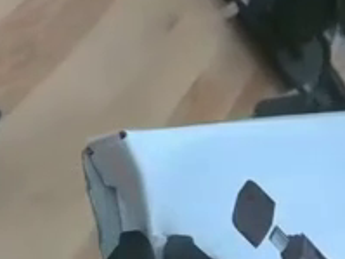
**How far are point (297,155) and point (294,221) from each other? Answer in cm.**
About 1.8 cm

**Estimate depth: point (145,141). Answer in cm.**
About 11.7 cm

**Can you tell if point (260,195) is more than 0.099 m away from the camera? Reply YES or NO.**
YES

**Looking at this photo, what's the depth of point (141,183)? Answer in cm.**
About 11.3 cm

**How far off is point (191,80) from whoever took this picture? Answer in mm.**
About 485 mm

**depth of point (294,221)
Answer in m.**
About 0.144 m

